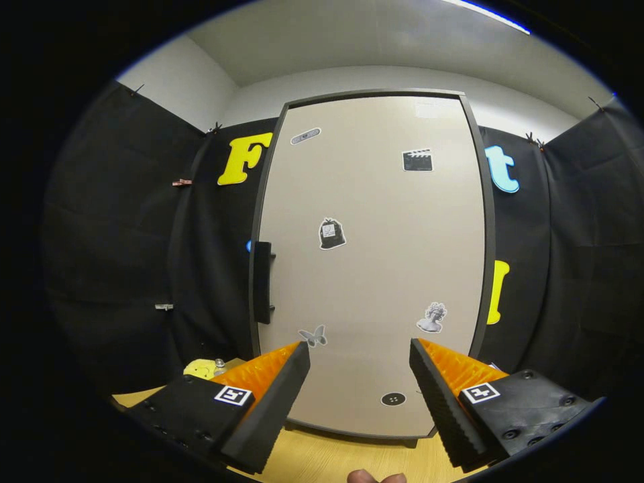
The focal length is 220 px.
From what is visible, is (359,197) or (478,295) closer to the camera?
(478,295)

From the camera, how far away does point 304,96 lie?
38.95 inches

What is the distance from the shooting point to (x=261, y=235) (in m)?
0.368

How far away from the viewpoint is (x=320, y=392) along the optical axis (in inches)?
11.98

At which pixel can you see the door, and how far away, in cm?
[372,269], 29.5 cm

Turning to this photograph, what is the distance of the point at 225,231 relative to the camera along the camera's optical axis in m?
0.898

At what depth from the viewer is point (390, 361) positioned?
27.0cm

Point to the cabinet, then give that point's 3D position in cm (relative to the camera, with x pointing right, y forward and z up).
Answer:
(488, 221), at (22.5, 23.7, 3.5)

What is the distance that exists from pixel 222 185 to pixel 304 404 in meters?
1.006

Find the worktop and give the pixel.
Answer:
(320, 459)

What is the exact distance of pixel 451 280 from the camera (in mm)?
252

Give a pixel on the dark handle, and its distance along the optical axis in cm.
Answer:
(263,282), 34.2 cm

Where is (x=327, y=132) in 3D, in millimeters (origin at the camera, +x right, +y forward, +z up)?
(1, 349, 223)

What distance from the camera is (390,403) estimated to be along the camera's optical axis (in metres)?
0.258

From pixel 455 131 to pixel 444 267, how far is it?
252 mm

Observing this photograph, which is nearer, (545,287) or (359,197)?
(359,197)

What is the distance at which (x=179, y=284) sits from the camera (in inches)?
35.17

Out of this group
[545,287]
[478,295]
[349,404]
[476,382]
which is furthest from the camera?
[545,287]

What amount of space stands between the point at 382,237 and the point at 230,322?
0.835 m

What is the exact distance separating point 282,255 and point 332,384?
267 millimetres

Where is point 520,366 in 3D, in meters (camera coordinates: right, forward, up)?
(0.949, 0.561, -0.725)
